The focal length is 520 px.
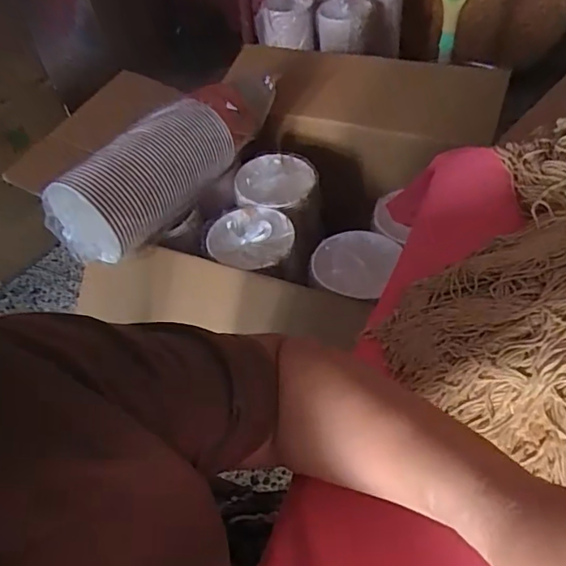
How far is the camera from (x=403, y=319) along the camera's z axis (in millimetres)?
441

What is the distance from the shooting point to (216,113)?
40.09 inches

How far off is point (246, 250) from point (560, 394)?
69.8 cm

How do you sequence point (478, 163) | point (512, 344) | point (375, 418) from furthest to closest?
point (478, 163), point (512, 344), point (375, 418)

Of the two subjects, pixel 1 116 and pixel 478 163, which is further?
pixel 1 116

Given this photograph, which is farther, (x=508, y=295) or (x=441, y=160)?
(x=441, y=160)

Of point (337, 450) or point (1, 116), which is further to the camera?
point (1, 116)

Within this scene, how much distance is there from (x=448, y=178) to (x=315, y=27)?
136.2cm

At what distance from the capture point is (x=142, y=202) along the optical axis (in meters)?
0.926

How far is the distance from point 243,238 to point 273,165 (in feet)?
0.675

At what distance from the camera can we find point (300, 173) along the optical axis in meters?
1.099

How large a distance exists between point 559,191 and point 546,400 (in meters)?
0.214

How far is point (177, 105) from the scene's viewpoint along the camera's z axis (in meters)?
1.020

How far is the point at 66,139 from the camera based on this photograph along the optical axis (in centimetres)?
142.7

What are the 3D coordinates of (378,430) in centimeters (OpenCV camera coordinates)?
(5.1, 7.9, 28.0)

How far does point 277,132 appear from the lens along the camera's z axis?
4.036ft

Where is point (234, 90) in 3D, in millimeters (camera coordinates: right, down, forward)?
(-98, -392, 1068)

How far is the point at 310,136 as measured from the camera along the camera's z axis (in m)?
1.224

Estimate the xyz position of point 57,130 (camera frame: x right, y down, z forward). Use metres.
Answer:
(-0.597, -0.402, 1.386)

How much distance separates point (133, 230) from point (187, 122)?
0.732 feet

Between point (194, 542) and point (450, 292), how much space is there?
291 millimetres

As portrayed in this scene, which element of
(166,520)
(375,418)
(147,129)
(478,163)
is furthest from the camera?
(147,129)

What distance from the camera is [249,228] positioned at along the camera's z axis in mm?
1006
